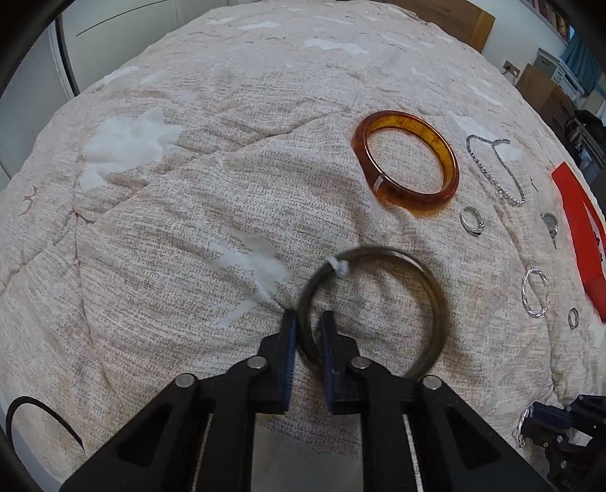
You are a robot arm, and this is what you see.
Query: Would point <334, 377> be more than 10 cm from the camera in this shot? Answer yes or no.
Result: no
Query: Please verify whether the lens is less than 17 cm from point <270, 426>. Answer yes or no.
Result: yes
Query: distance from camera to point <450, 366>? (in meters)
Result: Close to 0.093 m.
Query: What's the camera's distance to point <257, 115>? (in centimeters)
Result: Maybe 13.2 cm.
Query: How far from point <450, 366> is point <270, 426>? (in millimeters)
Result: They're about 90 mm apart.
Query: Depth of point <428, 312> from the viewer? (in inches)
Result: Roughly 4.0 in.
